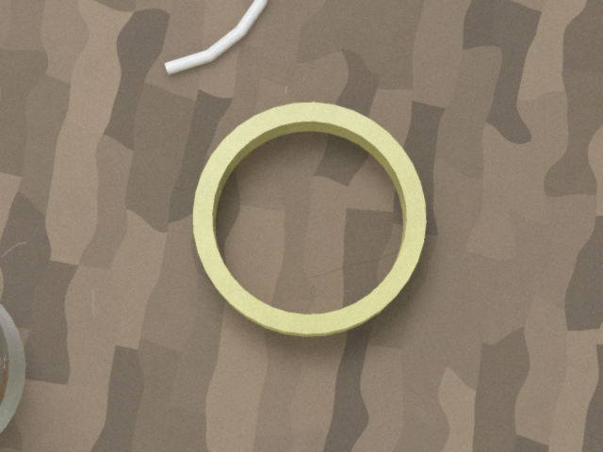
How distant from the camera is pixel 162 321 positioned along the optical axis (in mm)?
704

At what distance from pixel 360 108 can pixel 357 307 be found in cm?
8.6

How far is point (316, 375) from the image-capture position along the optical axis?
2.301 feet

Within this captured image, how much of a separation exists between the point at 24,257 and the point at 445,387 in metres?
0.177

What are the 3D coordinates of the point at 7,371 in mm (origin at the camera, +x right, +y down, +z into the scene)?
(-110, 55, 658)

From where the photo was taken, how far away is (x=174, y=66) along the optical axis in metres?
0.710

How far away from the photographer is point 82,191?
710 mm

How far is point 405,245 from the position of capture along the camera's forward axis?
2.241ft

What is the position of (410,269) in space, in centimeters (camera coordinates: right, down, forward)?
(4.2, 1.7, 68.2)

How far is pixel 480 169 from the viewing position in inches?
27.97

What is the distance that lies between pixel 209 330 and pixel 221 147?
0.075 metres

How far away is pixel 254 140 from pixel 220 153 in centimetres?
1.6

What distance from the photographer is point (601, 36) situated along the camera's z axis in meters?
0.716

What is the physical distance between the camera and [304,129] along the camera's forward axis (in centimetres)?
70.7

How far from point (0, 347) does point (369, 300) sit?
14.2cm

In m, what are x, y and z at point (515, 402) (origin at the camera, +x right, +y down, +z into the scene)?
(0.086, 0.070, 0.700)

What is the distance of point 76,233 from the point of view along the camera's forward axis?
2.322 feet

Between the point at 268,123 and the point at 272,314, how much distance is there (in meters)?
0.075
